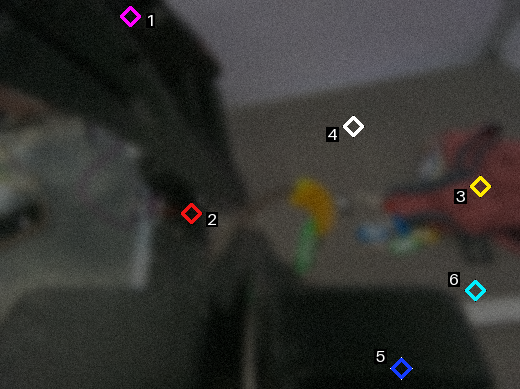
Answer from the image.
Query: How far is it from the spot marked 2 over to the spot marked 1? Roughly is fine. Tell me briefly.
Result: Around 0.49 metres, point to point.
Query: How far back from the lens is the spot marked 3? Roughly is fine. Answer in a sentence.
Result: It's roughly 0.50 metres from the lens.
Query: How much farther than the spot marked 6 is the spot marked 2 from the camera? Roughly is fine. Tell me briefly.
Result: Roughly 0.15 metres.
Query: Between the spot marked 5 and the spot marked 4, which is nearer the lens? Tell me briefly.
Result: The spot marked 5.
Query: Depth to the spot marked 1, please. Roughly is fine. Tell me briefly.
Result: Around 0.14 metres.
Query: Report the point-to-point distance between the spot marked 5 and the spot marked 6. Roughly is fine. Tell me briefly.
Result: roughly 0.54 metres
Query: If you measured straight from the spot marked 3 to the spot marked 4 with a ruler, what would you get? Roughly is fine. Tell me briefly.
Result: Close to 0.27 metres.
